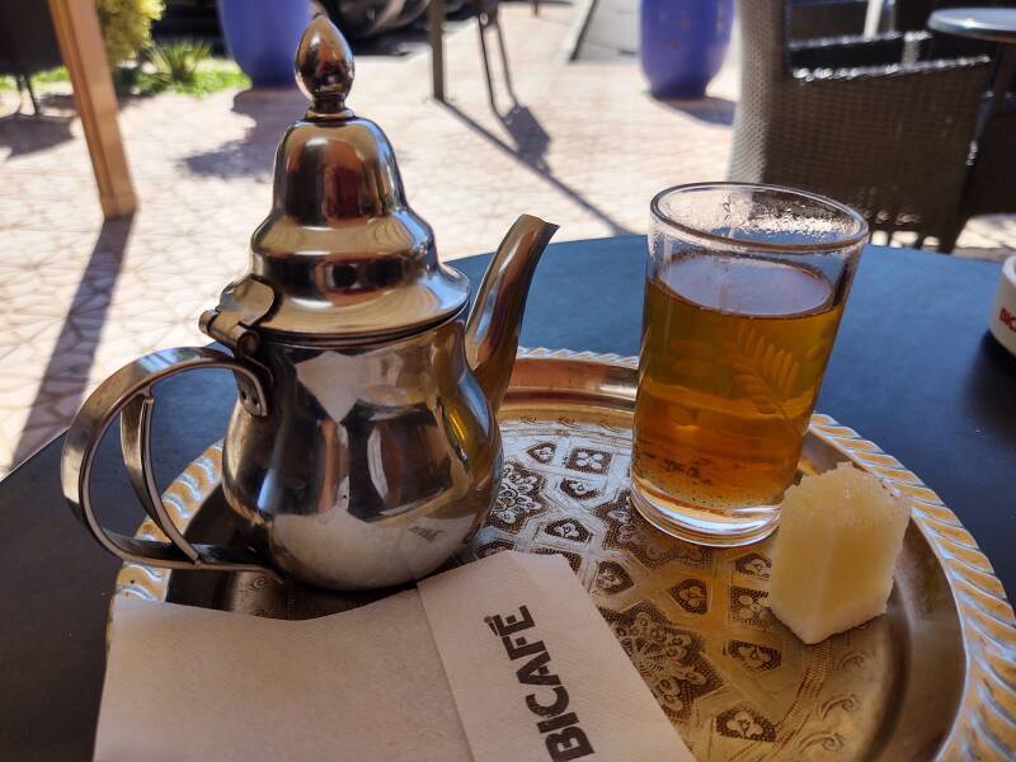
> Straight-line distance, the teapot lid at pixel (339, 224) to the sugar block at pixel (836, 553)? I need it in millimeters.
162 mm
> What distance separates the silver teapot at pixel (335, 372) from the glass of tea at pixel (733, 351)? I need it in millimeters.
118 mm
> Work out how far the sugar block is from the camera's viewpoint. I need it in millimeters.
345 mm
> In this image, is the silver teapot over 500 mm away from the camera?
No
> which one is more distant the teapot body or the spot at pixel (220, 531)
The spot at pixel (220, 531)
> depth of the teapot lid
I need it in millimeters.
325 mm
